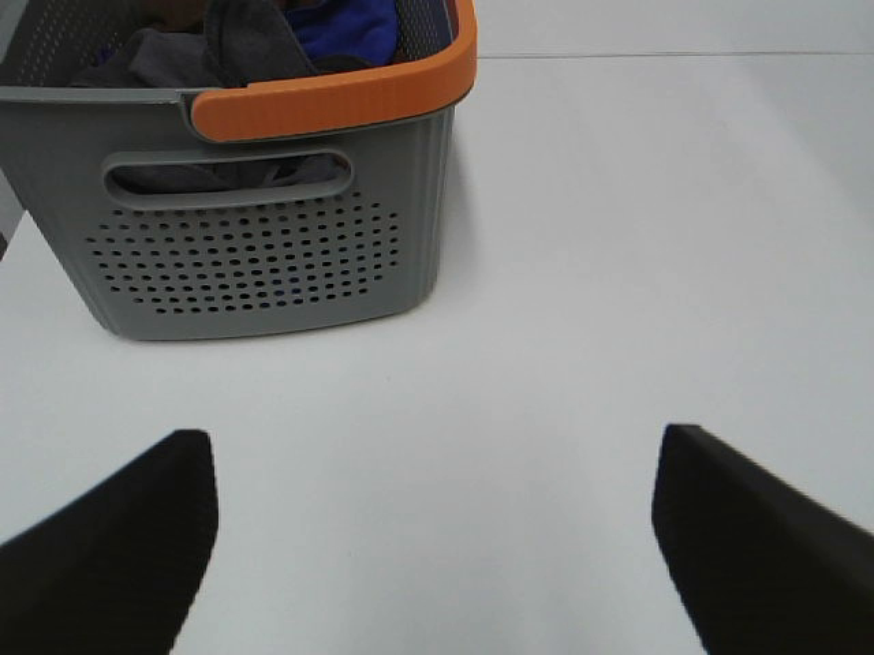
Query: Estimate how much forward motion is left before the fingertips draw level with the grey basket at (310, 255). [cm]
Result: 28
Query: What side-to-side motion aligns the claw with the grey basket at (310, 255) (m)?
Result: left: 0.07
